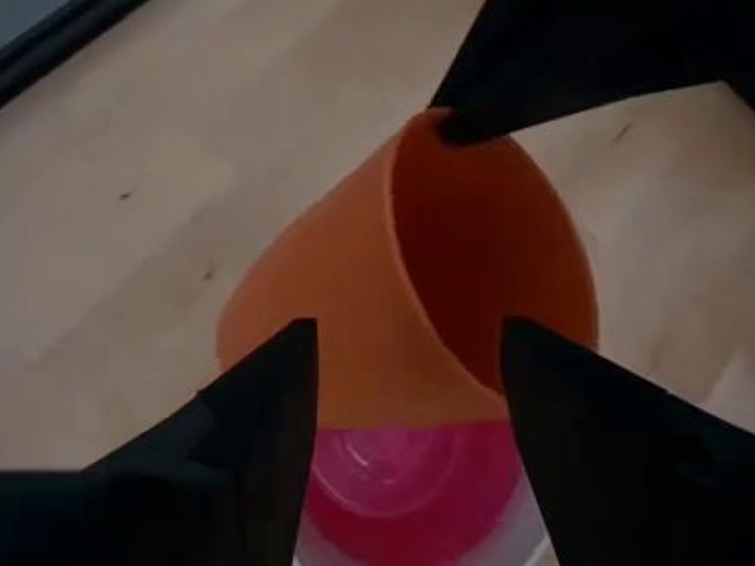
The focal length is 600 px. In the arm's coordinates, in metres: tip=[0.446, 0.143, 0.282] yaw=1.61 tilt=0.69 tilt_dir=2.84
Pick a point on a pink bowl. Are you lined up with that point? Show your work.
Pink bowl: at (410, 488)
Going straight down, the gripper lands at: (381, 351)
Offset right in the picture ≈ 0.084 m
Offset up in the picture ≈ -0.049 m
Picture right, in the arm's axes = (cos(yaw), sin(yaw)) = (cos(1.61), sin(1.61)) = (-0.039, 0.999)
Picture up, in the arm's axes = (-sin(yaw), cos(yaw)) = (-0.999, -0.039)
Move = offset right × picture right + offset up × picture up = 0.084 × (-0.039, 0.999) + (-0.049) × (-0.999, -0.039) = (0.046, 0.086) m
New position = tip + move = (0.446, 0.143) + (0.046, 0.086) = (0.492, 0.229) m
Length of the move = √(0.046² + 0.086²) = 0.098 m
Lined up (within 0.02 m)? 0.098 ≥ 0.02, so no
